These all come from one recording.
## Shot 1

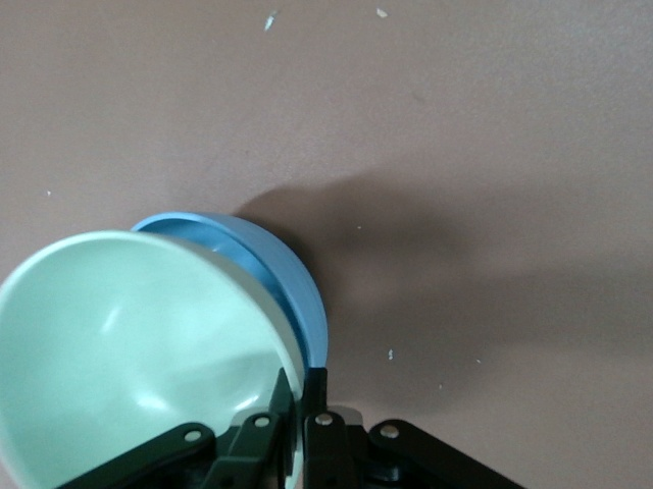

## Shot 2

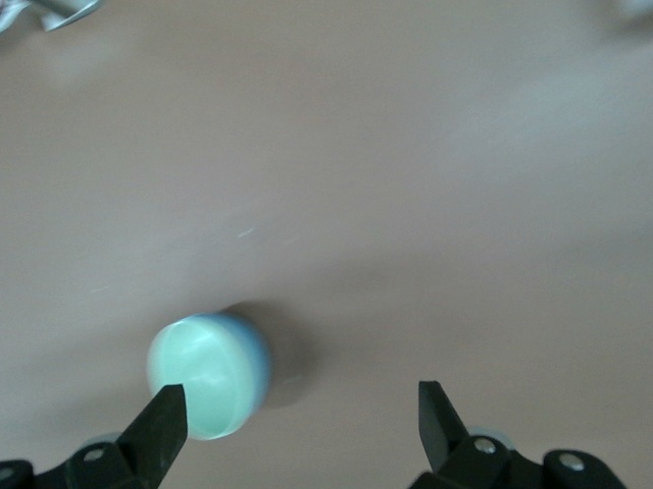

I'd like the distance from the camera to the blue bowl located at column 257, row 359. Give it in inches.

17.3 inches

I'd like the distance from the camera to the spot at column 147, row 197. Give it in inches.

19.5 inches

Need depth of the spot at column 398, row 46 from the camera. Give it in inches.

15.8 inches

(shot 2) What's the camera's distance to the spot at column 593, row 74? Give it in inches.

14.2 inches

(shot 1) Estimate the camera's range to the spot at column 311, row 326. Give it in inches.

7.1 inches

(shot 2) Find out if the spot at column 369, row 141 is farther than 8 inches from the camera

Yes

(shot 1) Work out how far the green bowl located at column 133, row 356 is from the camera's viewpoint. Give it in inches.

7.2 inches

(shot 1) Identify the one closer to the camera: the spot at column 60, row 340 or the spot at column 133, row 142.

The spot at column 60, row 340

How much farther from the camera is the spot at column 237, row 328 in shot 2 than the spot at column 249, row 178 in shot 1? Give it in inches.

8.8 inches

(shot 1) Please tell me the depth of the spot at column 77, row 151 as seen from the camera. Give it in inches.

10.6 inches

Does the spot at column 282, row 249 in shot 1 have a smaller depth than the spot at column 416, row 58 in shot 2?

Yes

